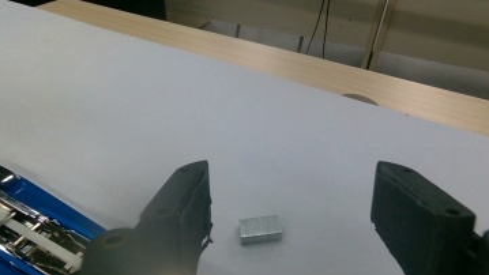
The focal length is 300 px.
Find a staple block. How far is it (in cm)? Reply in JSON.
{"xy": [260, 229], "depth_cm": 17.1}
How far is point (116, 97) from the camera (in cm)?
27.1
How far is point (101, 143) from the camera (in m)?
0.23
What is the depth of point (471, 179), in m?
0.21
